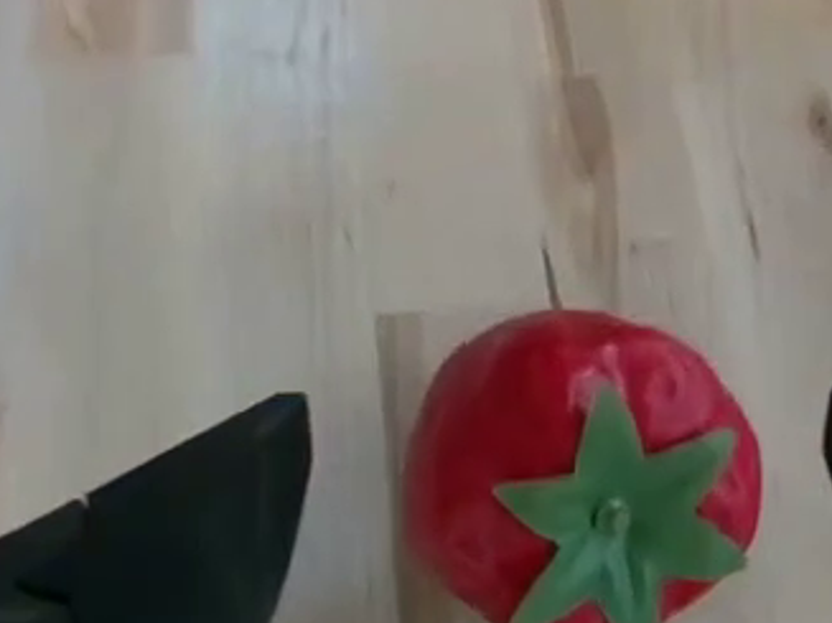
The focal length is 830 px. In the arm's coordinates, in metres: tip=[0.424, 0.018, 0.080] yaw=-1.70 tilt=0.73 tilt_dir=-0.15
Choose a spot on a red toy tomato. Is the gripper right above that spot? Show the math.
Red toy tomato: at (583, 509)
Going straight down, the gripper lands at: (572, 466)
Offset right in the image ≈ 0.002 m
Offset up in the image ≈ -0.007 m
Image right, in the arm's axes = (cos(yaw), sin(yaw)) = (cos(-1.70), sin(-1.70)) = (-0.129, -0.992)
Image up, in the arm's axes = (-sin(yaw), cos(yaw)) = (0.992, -0.129)
Move = offset right * image right + offset up * image up = 0.002 * (-0.129, -0.992) + (-0.007) * (0.992, -0.129) = (-0.007, -0.001) m
Goal = tip + move = (0.424, 0.018) + (-0.007, -0.001) = (0.417, 0.017) m
Length of the move = sqrt((-0.007)^2 + (-0.001)^2) = 0.007 m
Lined up (within 0.02 m)? 0.007 < 0.02, so yes
